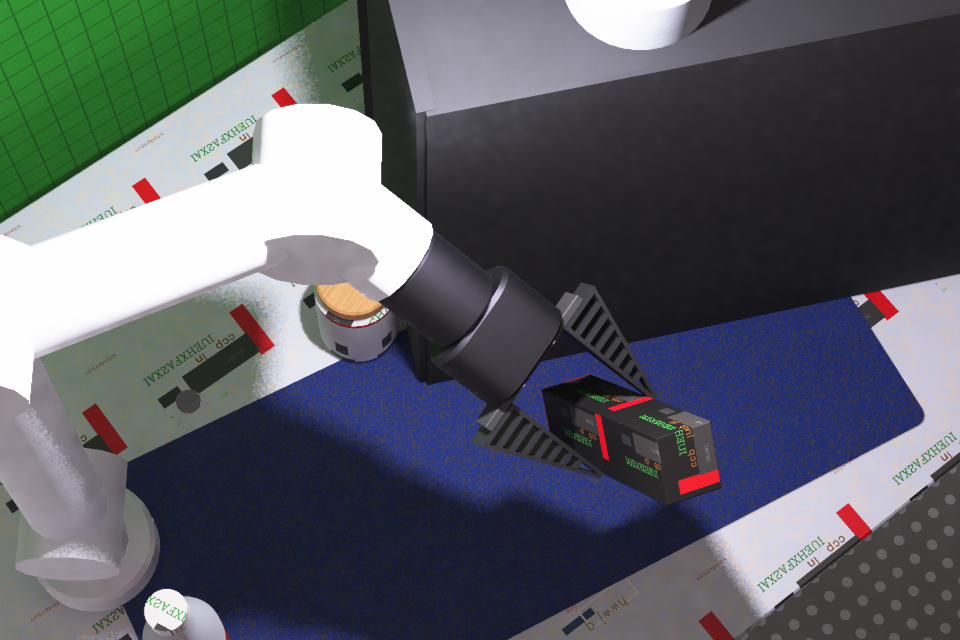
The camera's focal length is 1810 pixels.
the coin located at x=188, y=401 distance from lens: 1.57 m
the box located at x=635, y=438 depth (from camera): 1.15 m
the point at x=502, y=355 depth value: 1.15 m
lens-to-point at x=351, y=310 distance: 1.48 m
distant one of the point at x=705, y=281, the point at x=307, y=275: the point at x=705, y=281
